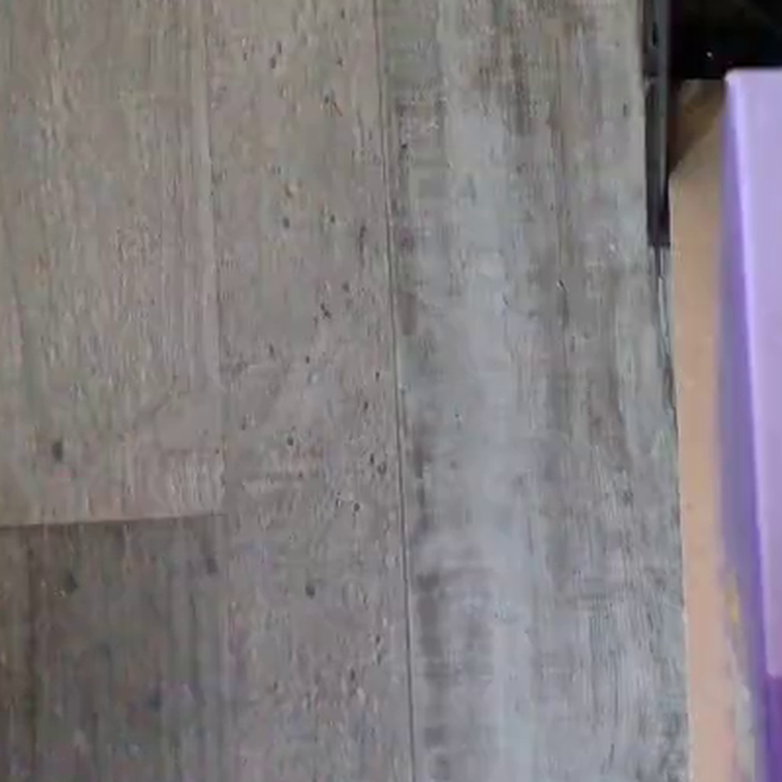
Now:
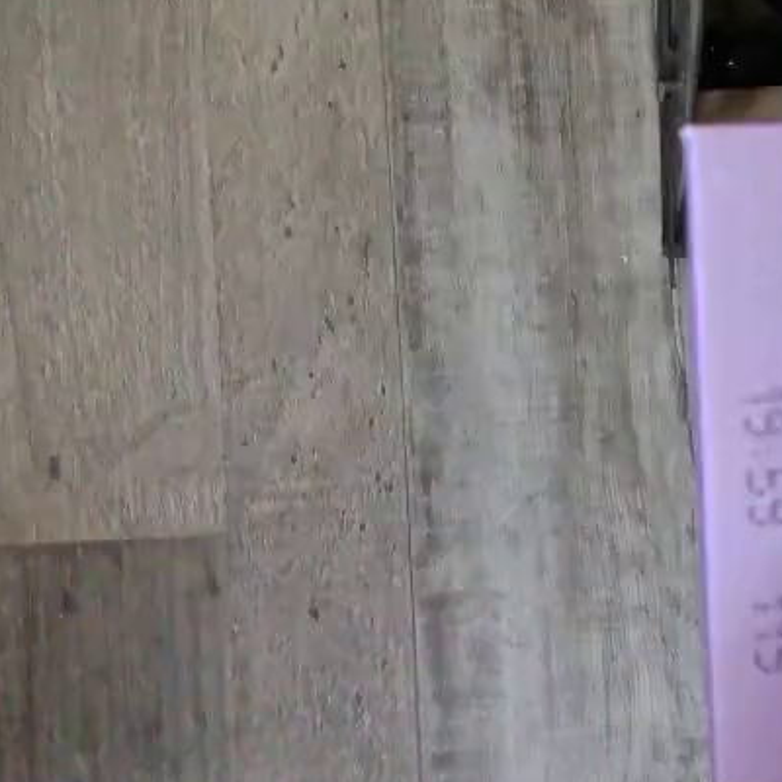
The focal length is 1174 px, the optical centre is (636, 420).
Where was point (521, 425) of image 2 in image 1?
[510, 408]
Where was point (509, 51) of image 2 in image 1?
[500, 48]
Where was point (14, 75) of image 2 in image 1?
[22, 70]
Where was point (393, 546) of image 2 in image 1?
[387, 525]
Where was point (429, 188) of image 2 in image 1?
[422, 180]
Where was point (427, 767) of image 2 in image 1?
[419, 741]
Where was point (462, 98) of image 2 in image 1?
[454, 93]
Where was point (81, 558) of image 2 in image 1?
[83, 537]
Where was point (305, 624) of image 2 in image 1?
[301, 601]
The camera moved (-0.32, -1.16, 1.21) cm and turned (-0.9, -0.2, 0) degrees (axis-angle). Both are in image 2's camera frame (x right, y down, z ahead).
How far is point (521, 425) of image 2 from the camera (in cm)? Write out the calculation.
In image 1: (510, 408)
Lens distortion: small
With the camera's turn undone = (510, 408) rotated by (0.9, 0.2, 0) degrees = (514, 390)
Parallax in y = 390 - 425 = -35 px
Pixels from centre = 390 - 420 = -30 px
Depth = (focal length × move down - pixels from centre × move ahead) / parallax = (1174 × (-1.16) - (-30) × 1.21) / (-35) = (-1361.84 - (-36.3)) / (-35) = -1325.54 / (-35) = 37.9 cm
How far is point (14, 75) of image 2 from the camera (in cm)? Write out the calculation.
In image 1: (22, 70)
Lens distortion: small
With the camera's turn undone = (22, 70) rotated by (0.9, 0.2, 0) degrees = (24, 50)
Parallax in y = 50 - 75 = -25 px
Pixels from centre = 50 - 420 = -370 px
Depth = (focal length × move down - pixels from centre × move ahead) / parallax = (1174 × (-1.16) - (-370) × 1.21) / (-25) = (-1361.84 - (-447.7)) / (-25) = -914.14 / (-25) = 36.6 cm
